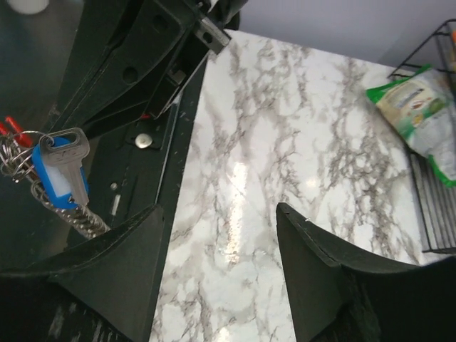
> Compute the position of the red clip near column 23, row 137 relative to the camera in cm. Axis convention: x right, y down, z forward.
(-11.6, -2.0, 15.5)
